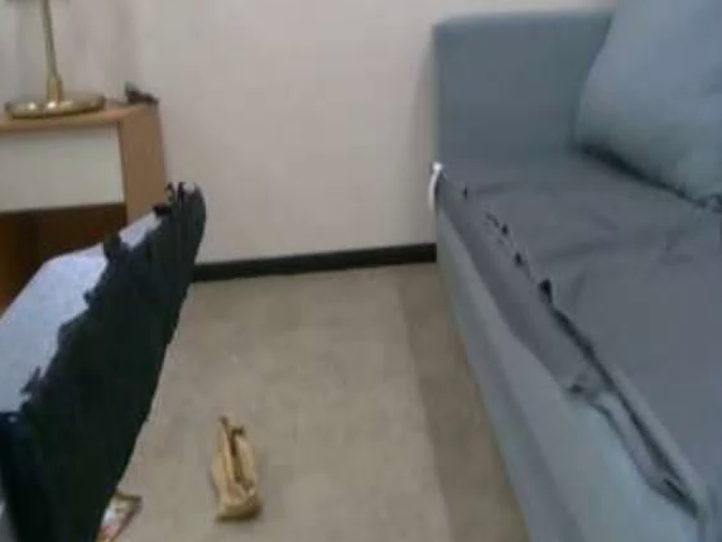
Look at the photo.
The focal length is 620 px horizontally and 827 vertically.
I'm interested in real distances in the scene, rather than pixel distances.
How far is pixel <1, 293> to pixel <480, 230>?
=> Around 128.8cm, point to point.
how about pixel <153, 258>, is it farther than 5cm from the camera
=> Yep.
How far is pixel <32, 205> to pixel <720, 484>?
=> My estimate is 157.1cm.
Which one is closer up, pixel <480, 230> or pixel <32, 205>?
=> Pixel <480, 230>, it seems.
